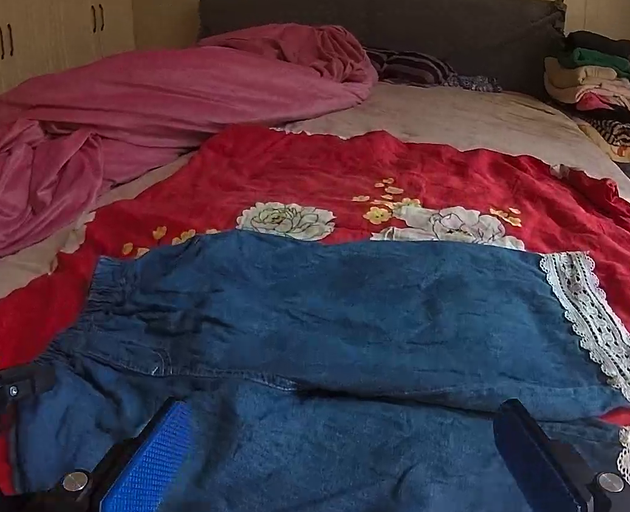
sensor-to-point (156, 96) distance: 68 centimetres.
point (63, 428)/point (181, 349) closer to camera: Point (63, 428).
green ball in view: No.
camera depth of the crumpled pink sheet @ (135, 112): 66 centimetres.
